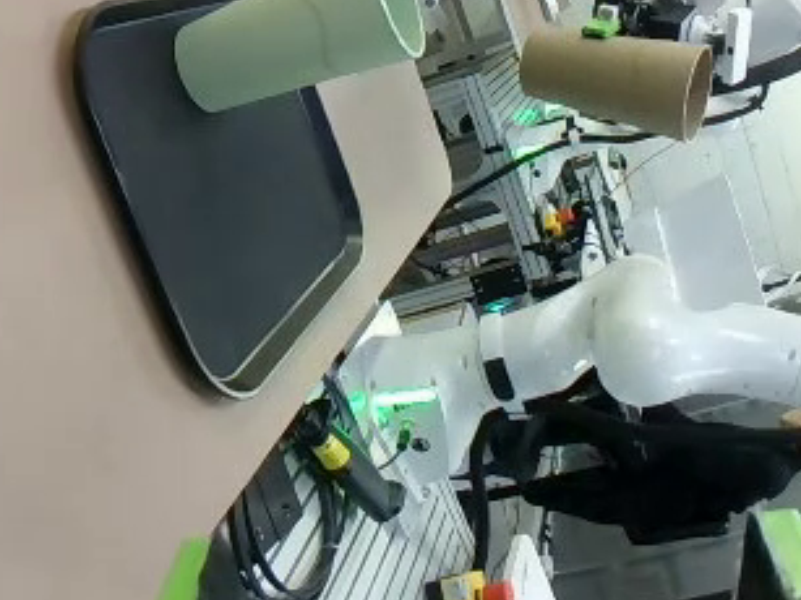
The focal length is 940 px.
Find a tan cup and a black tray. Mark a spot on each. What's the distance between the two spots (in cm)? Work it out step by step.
Tan cup: at (650, 87), depth ≈ 77.9 cm
Black tray: at (238, 204), depth ≈ 66.7 cm
Offset in the image plane ≈ 33.5 cm
Depth offset = 77.9 − 66.7 = 11.2 cm
Distance = √(offset in the image plane² + depth offset²) = √(33.5² + 11.2²) = 35.3 cm
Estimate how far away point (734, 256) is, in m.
2.60
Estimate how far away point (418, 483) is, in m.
1.16
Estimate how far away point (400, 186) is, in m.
1.04
